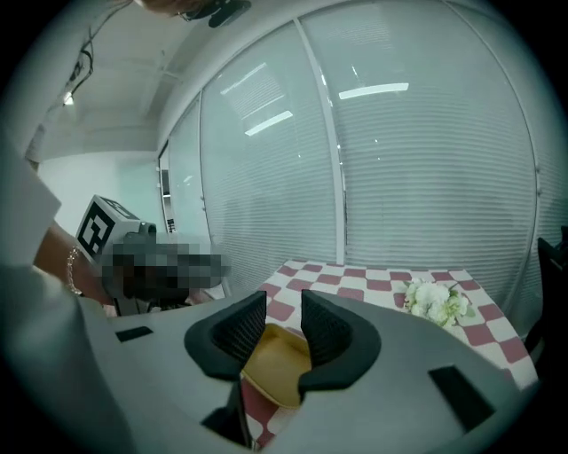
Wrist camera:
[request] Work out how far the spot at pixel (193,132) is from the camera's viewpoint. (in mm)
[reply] Its depth is about 1065 mm.
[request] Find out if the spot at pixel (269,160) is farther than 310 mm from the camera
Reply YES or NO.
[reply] YES
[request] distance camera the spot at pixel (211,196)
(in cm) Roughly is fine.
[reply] 102 cm or so.
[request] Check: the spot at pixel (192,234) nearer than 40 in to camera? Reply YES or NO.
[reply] NO
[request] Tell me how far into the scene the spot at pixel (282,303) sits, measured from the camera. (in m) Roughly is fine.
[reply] Around 0.37 m.
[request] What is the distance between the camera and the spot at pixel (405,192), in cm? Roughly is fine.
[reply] I'd say 40 cm.
